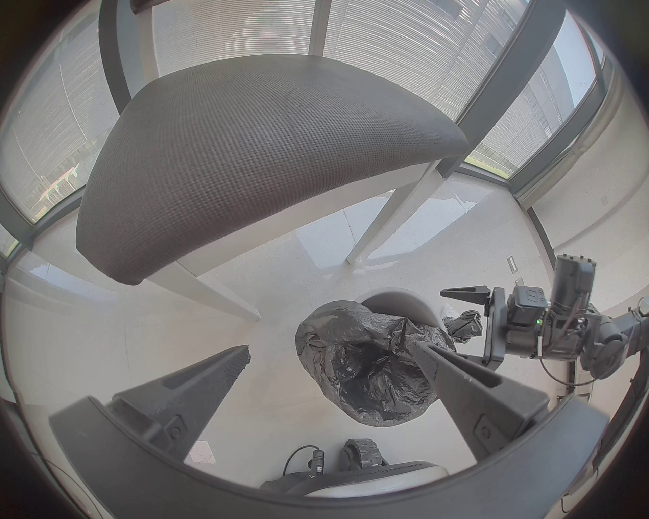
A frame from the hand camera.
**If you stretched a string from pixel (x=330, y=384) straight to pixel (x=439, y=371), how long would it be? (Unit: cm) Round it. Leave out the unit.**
19

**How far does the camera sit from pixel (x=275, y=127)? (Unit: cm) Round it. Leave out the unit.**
7

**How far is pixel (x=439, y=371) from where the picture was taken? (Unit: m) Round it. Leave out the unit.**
0.06

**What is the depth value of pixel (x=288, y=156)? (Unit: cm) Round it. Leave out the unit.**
7

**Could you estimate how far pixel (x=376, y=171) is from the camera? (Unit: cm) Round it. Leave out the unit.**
10

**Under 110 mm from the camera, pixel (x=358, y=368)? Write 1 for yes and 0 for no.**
0

